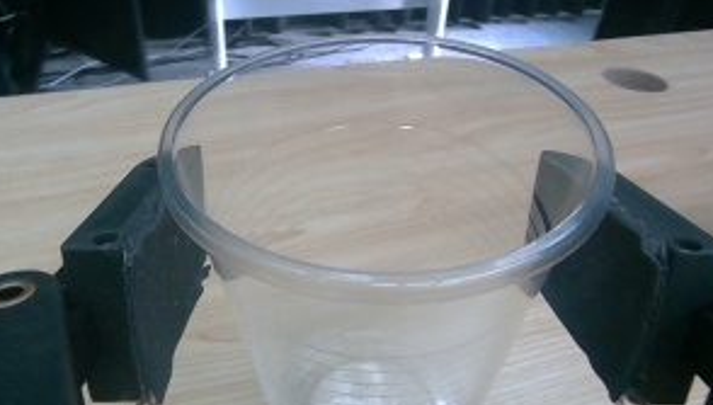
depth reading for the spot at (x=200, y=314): 213 millimetres.
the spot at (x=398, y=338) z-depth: 75 millimetres.
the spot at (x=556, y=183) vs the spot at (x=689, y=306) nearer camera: The spot at (x=689, y=306).
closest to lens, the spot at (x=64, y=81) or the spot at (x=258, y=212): The spot at (x=258, y=212).
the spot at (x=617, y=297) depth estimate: 83 millimetres.
